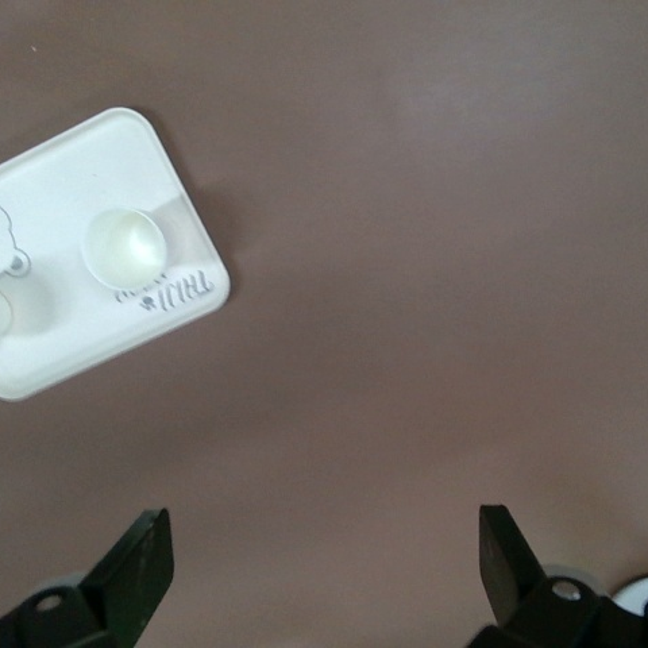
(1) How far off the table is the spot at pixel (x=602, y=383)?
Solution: Approx. 0.000m
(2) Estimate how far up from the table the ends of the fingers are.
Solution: Approx. 0.411m
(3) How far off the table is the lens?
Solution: Approx. 0.555m
